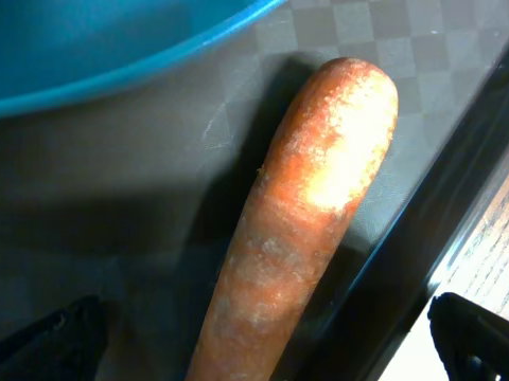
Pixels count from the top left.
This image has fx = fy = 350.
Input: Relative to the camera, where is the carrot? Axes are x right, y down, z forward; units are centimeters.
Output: 1.5, -1.1, 7.9
